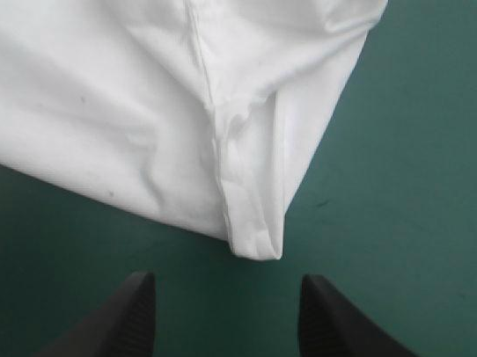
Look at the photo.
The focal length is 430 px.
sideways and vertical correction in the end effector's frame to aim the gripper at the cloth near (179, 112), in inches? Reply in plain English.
It's 1.0 inches left and 1.2 inches up.
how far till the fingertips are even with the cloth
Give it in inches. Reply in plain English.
About 5.3 inches.
